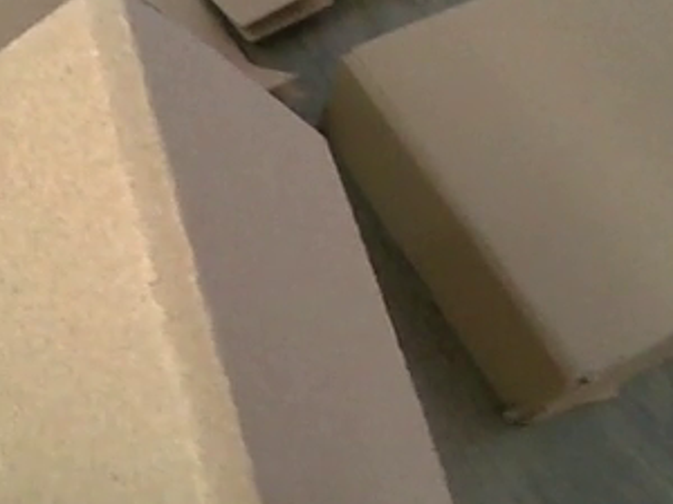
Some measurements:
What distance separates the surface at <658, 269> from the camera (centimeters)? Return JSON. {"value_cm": 40.1}
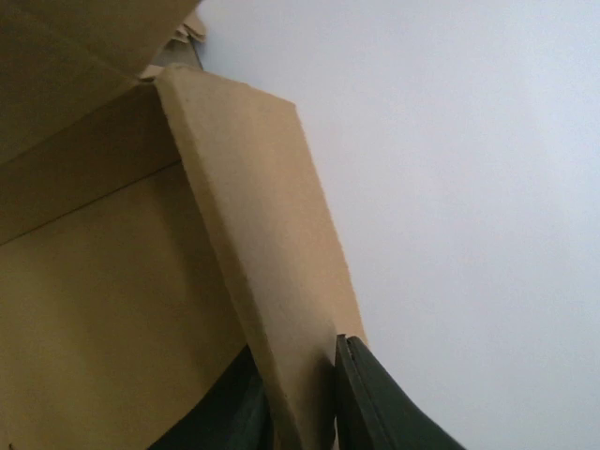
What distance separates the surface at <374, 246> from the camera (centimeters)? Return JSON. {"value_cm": 55.8}
